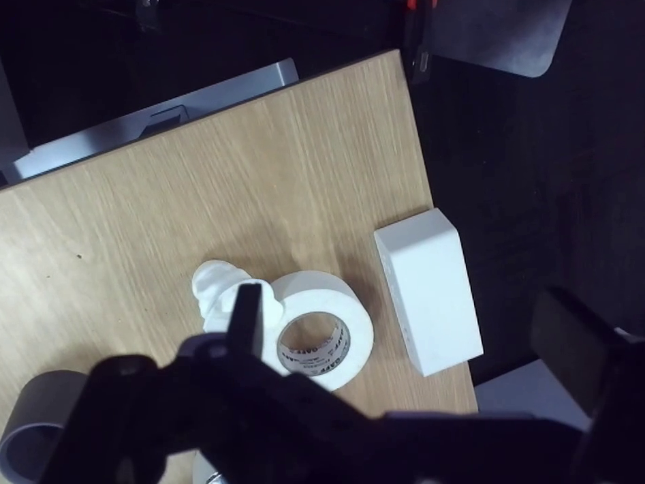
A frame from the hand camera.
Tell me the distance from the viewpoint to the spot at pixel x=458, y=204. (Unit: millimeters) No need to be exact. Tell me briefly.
1399 mm.
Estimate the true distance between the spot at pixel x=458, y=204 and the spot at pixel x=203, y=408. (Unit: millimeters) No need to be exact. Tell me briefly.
About 1355 mm apart.
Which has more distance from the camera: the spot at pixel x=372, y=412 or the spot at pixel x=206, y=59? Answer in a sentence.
My answer is the spot at pixel x=206, y=59.
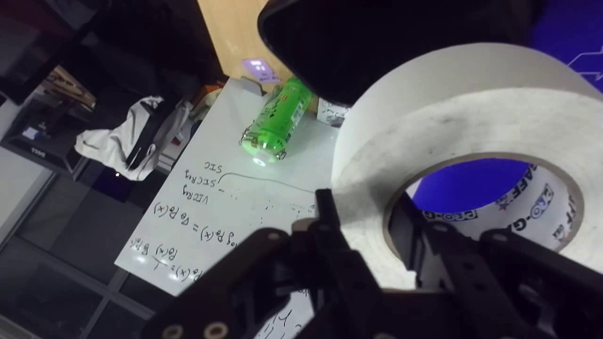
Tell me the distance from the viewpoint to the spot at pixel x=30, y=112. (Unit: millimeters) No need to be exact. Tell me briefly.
2275 mm.
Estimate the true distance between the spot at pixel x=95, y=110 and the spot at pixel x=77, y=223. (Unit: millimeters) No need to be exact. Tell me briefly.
About 861 mm apart.
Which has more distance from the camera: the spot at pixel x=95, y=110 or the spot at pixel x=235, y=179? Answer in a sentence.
My answer is the spot at pixel x=95, y=110.
